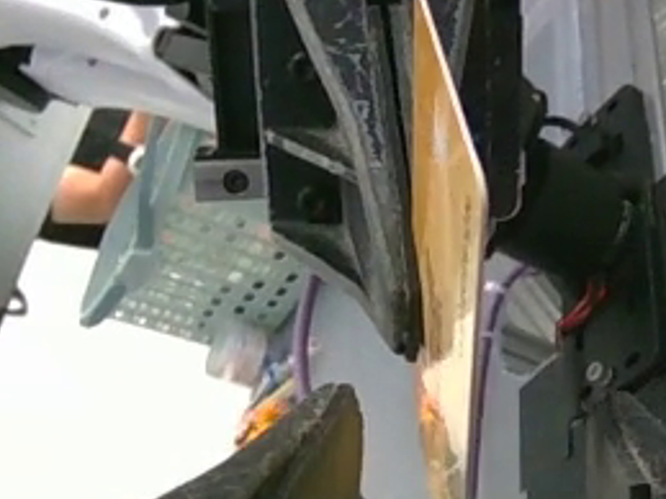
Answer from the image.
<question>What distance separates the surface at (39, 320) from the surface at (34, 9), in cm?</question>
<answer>255.8</answer>
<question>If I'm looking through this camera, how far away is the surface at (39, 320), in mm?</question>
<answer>2900</answer>
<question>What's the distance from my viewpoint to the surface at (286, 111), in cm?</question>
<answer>22.8</answer>
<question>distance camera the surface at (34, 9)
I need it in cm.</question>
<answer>44.5</answer>
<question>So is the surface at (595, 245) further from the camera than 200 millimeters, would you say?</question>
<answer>yes</answer>
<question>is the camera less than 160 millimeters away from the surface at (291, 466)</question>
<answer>yes</answer>
